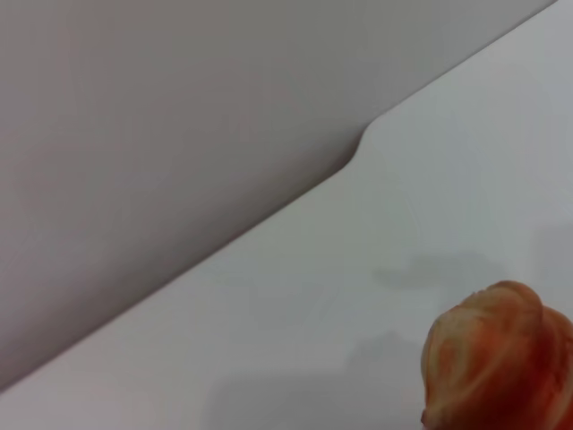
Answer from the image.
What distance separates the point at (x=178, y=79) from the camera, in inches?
~12.5 inches
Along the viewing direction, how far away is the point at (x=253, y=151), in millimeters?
~395 millimeters
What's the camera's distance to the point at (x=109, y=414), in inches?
~12.9 inches
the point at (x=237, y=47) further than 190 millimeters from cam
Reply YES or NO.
YES
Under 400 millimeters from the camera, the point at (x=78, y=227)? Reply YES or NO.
YES
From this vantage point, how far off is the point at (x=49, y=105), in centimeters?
~28.0 centimeters
